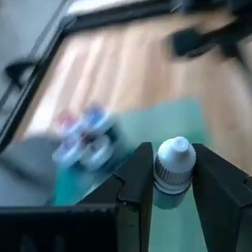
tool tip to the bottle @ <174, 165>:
1.7 centimetres
